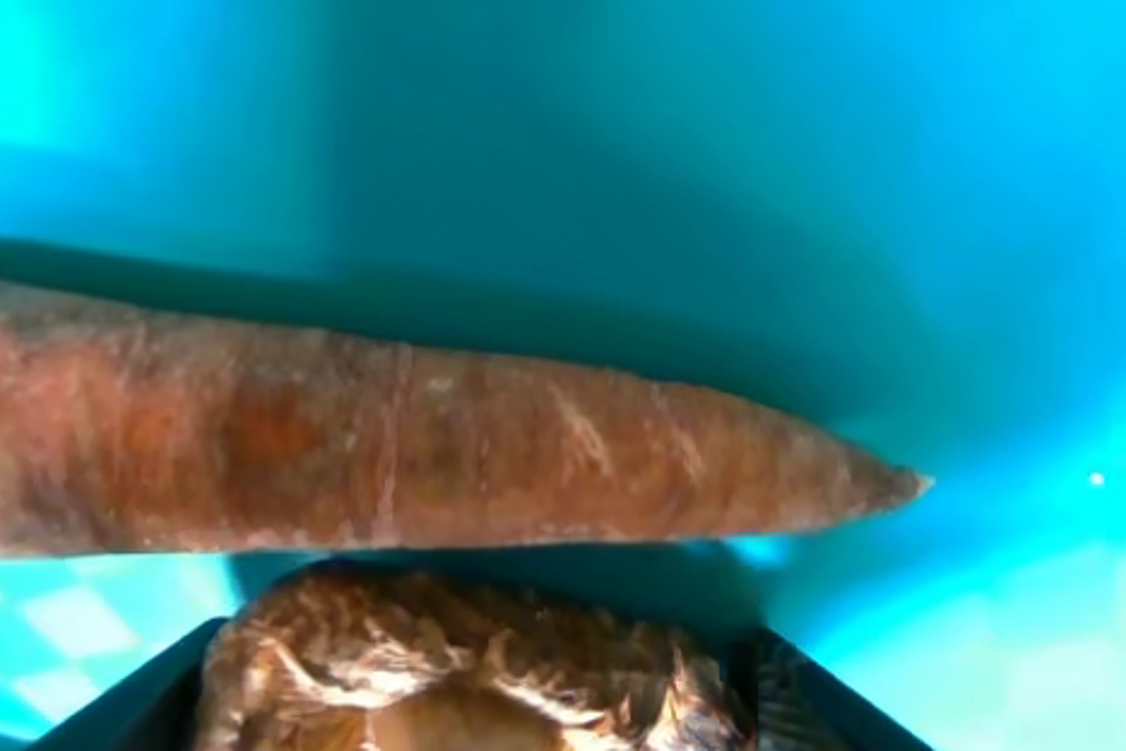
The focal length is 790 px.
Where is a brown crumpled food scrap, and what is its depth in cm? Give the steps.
Location: (470, 696)
Edge pixels: (200, 689), (727, 689)
Size in the image = 727 − 200 = 527 px
Real size ≈ 5.5 cm
Depth = focal length × real size / size in the image = 790 × 5.5 / 527 = 8.2 cm
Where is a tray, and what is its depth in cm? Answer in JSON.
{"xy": [970, 167], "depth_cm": 6.4}
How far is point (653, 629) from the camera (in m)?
0.086
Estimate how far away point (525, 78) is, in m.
0.062
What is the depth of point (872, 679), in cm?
9.8
